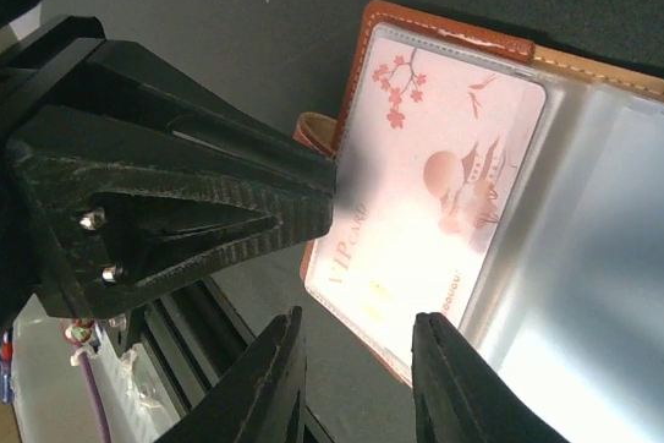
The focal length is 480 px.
Q: How long does the pinkish-white credit card measure from end to end? A rough figure will do. Use a full sentence.
A: Tip to tip, the pinkish-white credit card measures about 91 mm.
